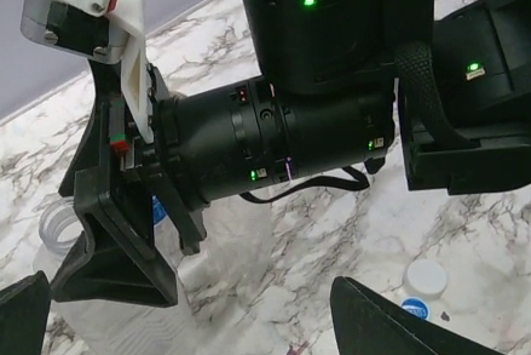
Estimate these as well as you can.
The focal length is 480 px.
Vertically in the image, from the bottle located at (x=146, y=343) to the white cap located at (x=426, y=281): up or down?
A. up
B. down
A
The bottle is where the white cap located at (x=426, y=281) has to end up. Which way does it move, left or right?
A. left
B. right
A
